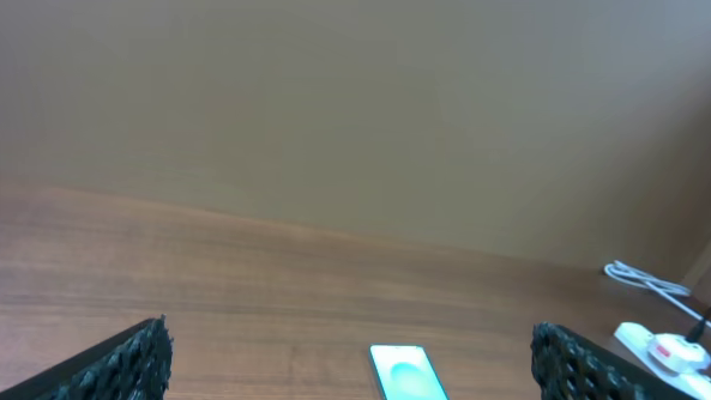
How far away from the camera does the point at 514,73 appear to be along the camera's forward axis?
632mm

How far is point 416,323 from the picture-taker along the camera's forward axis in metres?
0.508

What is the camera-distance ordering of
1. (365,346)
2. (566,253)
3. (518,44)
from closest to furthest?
1. (365,346)
2. (518,44)
3. (566,253)

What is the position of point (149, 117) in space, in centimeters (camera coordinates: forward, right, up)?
(55.7, -29.5, 11.8)

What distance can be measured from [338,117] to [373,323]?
1.027 ft

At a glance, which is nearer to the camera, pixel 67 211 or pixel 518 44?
pixel 67 211

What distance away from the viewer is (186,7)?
510mm

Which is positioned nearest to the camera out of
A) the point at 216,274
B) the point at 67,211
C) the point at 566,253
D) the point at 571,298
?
the point at 216,274

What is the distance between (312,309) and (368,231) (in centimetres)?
25.6

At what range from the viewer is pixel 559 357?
0.285 feet

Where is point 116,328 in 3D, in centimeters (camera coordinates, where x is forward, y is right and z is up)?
(37.1, -22.9, -12.4)

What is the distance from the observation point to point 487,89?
0.635 metres

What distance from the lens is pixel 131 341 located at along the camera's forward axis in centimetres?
8.0

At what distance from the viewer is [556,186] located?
745 millimetres

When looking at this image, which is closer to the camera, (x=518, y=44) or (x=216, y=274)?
(x=216, y=274)

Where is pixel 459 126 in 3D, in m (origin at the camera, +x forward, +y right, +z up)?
(0.654, 0.175, 0.124)

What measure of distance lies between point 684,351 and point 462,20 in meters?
0.561

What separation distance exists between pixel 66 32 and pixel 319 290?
46.4cm

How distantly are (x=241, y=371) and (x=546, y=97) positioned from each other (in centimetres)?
62.6

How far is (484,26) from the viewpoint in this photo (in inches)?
23.27

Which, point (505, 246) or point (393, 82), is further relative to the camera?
point (505, 246)

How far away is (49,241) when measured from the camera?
0.461 metres

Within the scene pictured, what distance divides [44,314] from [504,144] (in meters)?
0.674
